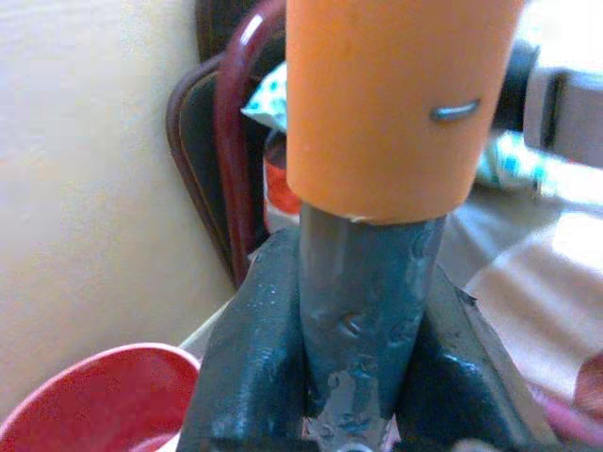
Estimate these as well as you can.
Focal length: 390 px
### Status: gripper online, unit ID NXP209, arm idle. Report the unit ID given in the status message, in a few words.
NXP209

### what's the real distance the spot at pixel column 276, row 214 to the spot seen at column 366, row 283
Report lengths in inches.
22.9 inches

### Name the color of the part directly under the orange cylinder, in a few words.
Dark blue-grey

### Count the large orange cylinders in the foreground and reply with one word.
One

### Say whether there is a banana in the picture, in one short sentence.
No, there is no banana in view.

